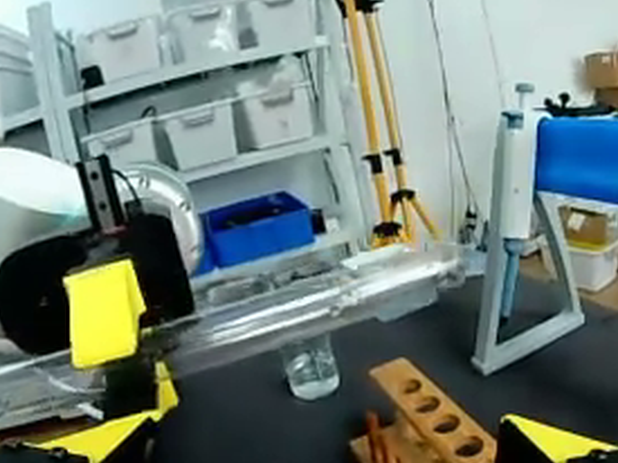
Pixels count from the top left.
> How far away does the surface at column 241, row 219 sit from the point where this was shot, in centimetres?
224.4 centimetres.
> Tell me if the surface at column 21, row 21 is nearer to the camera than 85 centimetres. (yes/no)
No.
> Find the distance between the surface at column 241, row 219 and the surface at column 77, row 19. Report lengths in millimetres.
1371 millimetres.
